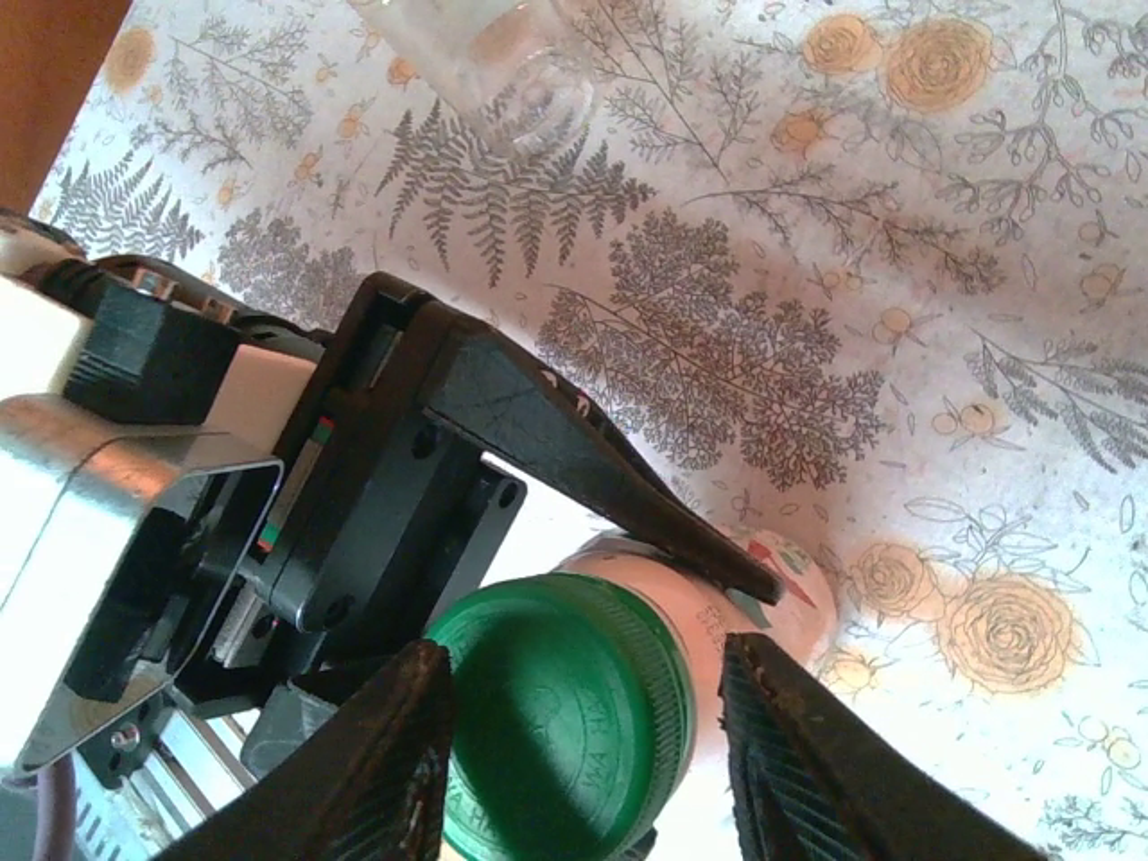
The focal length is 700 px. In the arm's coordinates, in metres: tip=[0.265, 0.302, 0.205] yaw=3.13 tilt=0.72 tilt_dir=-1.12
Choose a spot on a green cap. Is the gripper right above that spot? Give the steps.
Green cap: pixel (571, 682)
Going straight down, the gripper lands at: (591, 670)
Gap right in the picture ~ -0.002 m
Gap up in the picture ~ -0.001 m
Picture right, in the arm's axes = (cos(yaw), sin(yaw)) = (cos(3.13), sin(3.13)) = (-1.000, 0.012)
Picture up, in the arm's axes = (-sin(yaw), cos(yaw)) = (-0.012, -1.000)
Move = gap right * picture right + gap up * picture up = -0.002 * (-1.000, 0.012) + (-0.001) * (-0.012, -1.000) = (0.002, 0.001) m
Target = tip + move = (0.265, 0.302) + (0.002, 0.001) = (0.267, 0.303) m
Distance to move = sqrt(0.002**2 + 0.001**2) = 0.002 m
Lined up (within 0.02 m)? 0.002 < 0.02, so yes
